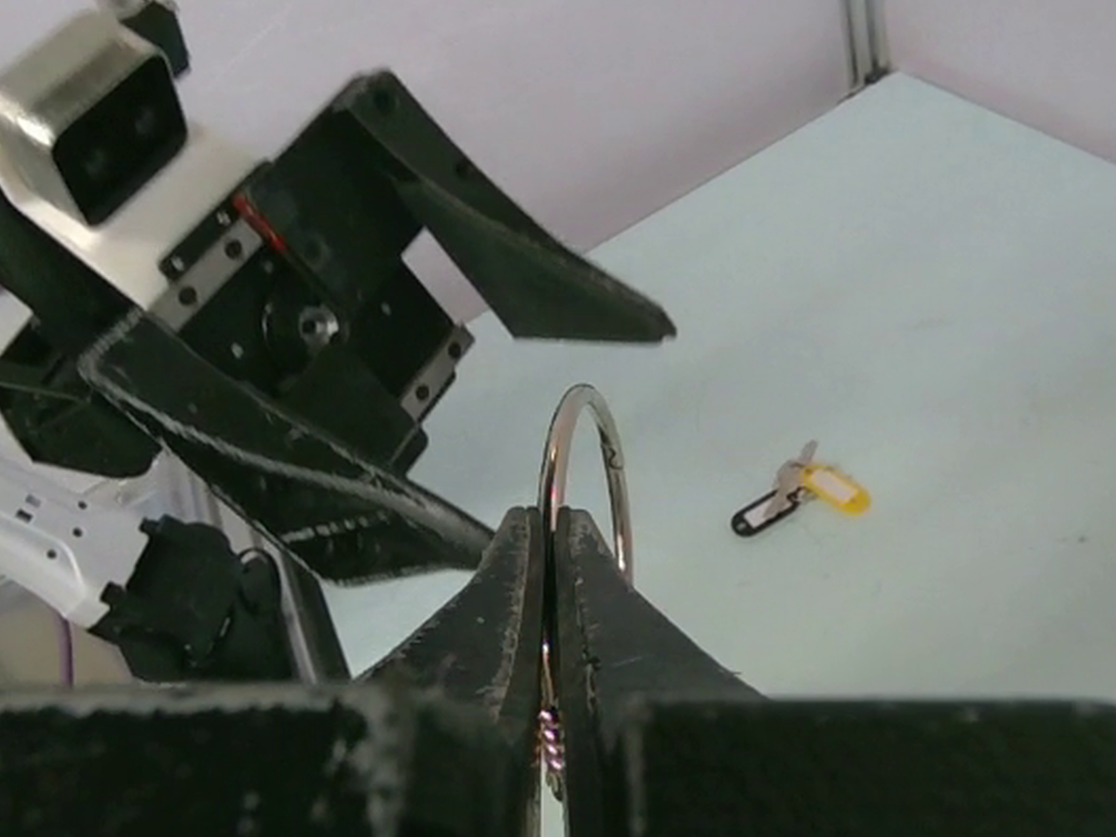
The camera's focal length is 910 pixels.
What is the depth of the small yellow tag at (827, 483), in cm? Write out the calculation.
Real size ≈ 4.7 cm
Edges: (804, 469), (867, 508)
Size in pixels = √((867 − 804)² + (508 − 469)²) = 74 px
Distance from the camera = focal length × real size / size in pixels = 910 × 4.7 / 74 = 57.8 cm
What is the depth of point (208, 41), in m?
0.69
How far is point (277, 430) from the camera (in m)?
0.24
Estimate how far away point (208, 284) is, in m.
0.26
